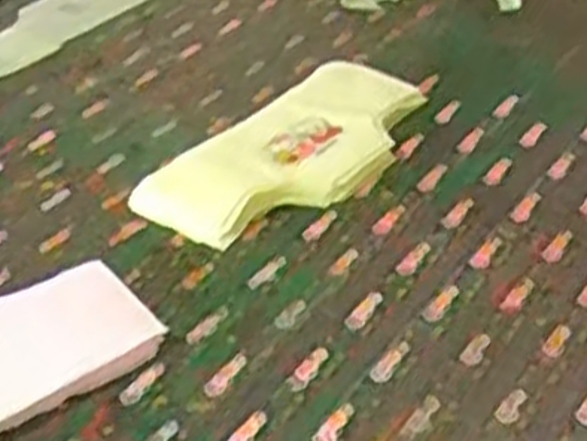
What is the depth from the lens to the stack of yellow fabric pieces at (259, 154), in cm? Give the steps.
Opposite edges: (176, 233), (413, 85)
Physical span parallel to the image plane ≈ 28.3 cm
Span in pixels = √((413 - 176)² + (233 - 85)²) = 279 px
Focal length ≈ 1030 px
Distance = focal length × physical span / span in pixels = 1030 × 28.3 / 279 = 104.5 cm
